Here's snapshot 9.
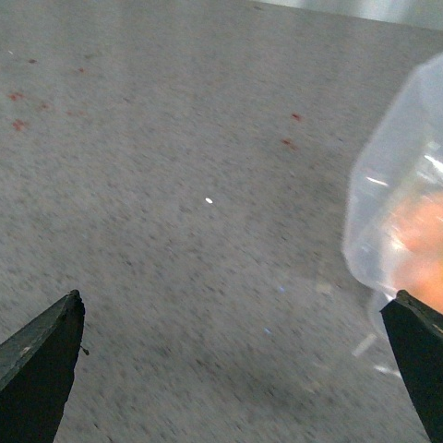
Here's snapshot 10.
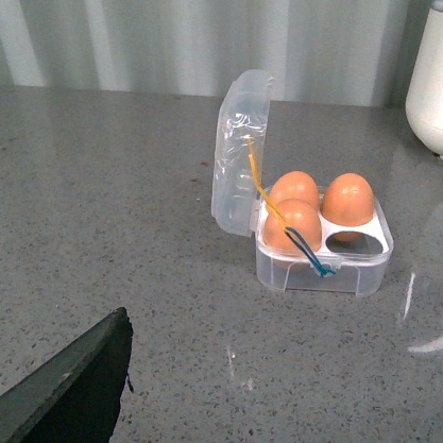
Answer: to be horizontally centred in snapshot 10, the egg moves left.
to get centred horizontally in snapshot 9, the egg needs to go left.
